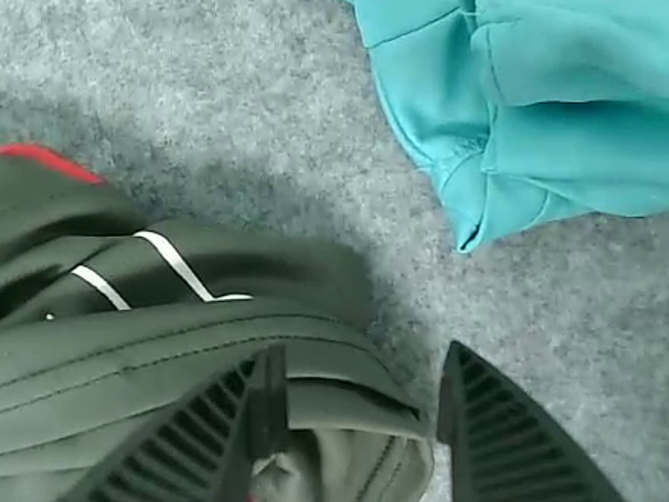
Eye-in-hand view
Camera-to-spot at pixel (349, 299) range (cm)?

21.6

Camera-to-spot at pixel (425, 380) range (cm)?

24.2

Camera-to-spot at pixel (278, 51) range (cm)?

22.5

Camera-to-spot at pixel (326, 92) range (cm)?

22.6

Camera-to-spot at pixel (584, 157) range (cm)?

18.8

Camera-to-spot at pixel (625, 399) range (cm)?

23.9

